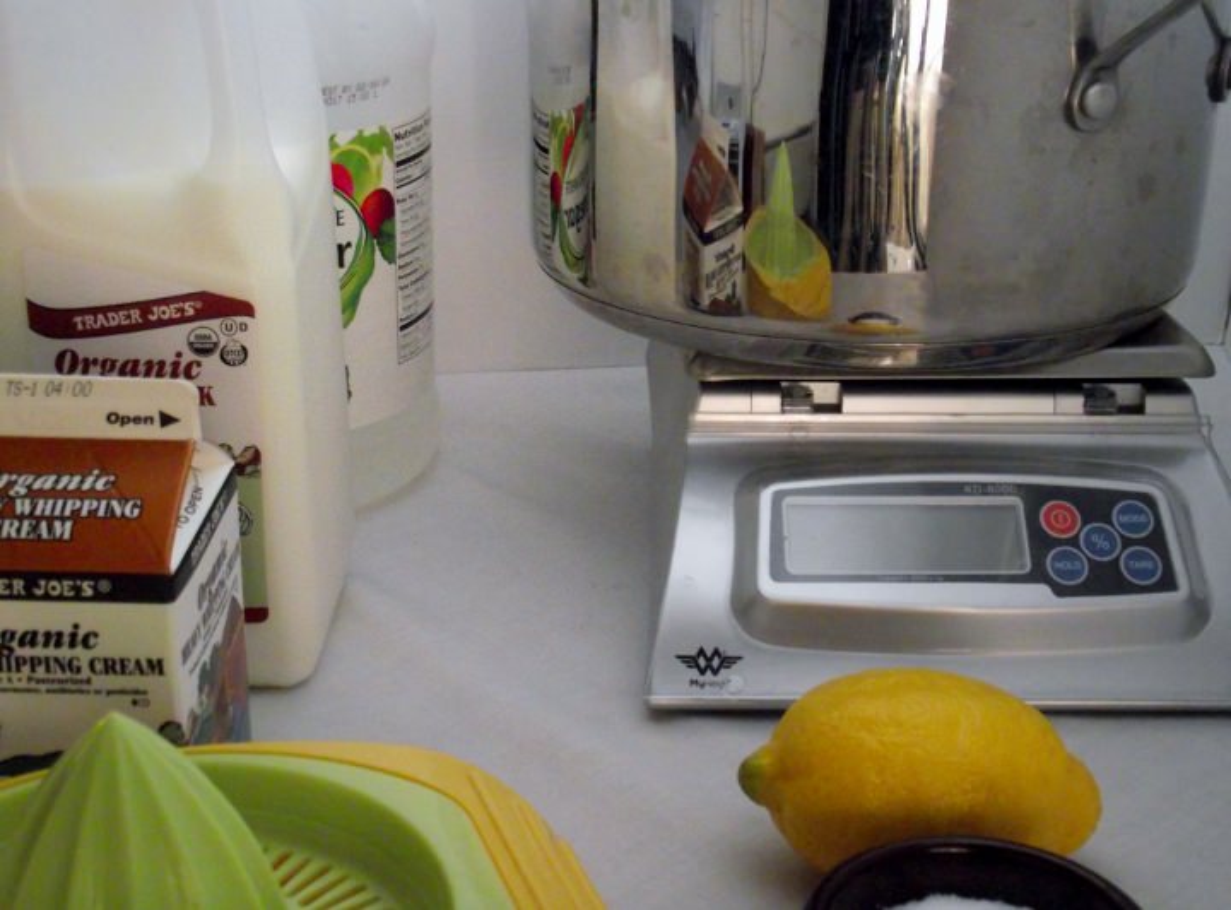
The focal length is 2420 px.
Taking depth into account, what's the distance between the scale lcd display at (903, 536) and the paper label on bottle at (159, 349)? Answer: Around 228 millimetres.
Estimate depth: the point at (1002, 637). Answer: Around 717 millimetres.
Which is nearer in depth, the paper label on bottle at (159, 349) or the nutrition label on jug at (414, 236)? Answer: The paper label on bottle.
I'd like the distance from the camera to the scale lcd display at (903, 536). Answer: Around 732 millimetres.
